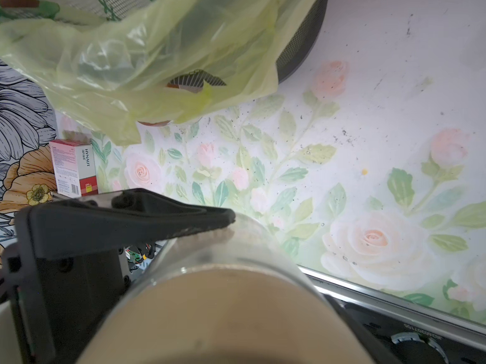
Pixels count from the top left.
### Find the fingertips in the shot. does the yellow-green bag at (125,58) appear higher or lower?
Higher

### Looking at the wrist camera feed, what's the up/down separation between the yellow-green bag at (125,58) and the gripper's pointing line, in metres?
up: 0.092

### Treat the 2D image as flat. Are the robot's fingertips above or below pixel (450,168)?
Below

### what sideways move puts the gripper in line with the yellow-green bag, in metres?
left: 0.039

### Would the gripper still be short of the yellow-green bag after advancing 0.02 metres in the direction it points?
Yes

